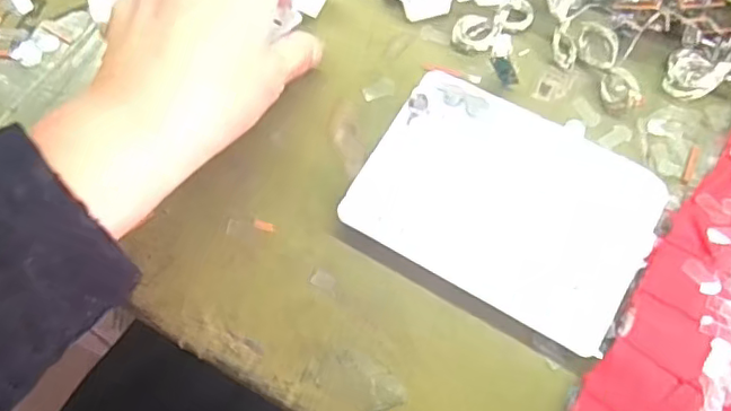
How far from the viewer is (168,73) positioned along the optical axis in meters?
0.256

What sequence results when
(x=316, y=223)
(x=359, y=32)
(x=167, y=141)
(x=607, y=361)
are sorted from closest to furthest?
1. (x=167, y=141)
2. (x=607, y=361)
3. (x=316, y=223)
4. (x=359, y=32)

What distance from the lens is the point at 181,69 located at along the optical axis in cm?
25.8

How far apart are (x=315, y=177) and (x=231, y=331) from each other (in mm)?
84

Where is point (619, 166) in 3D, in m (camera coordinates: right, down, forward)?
(0.124, -0.019, 0.317)

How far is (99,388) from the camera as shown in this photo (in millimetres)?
407

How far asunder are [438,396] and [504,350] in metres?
0.037

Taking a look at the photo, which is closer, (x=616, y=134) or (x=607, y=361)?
(x=607, y=361)

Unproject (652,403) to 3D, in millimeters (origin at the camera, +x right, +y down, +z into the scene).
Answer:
(122, 84, 275)

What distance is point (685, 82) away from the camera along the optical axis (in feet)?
1.105

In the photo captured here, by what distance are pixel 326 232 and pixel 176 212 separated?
0.073 m

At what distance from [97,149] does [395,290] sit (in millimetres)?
142

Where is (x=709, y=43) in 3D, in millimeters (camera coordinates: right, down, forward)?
(178, -84, 339)

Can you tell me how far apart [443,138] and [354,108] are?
49 mm

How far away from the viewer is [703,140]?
329mm

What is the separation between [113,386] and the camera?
0.398 meters

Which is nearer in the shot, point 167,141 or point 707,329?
point 167,141

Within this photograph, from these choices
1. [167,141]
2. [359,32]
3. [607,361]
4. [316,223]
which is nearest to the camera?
[167,141]

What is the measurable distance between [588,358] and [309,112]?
178 millimetres

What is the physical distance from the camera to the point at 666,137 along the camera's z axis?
0.330 metres

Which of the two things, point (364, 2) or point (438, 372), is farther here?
point (364, 2)

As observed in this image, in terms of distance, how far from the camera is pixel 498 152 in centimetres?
32.2

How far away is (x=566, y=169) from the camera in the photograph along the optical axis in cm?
31.9
